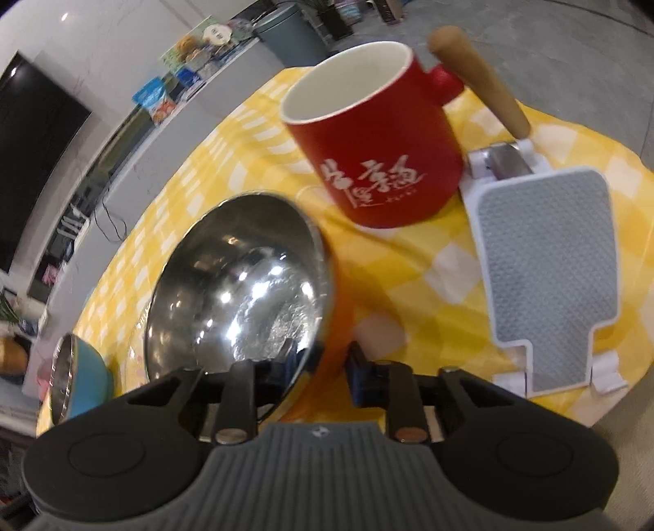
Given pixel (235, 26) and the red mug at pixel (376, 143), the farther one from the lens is pixel (235, 26).
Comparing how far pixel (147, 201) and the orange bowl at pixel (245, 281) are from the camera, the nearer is the orange bowl at pixel (245, 281).
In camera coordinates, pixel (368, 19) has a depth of 138.5 cm.
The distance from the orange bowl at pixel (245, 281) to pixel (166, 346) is 6.2 cm.
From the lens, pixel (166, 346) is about 15.9 cm away.
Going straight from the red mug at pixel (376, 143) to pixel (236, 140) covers 26.8 cm.
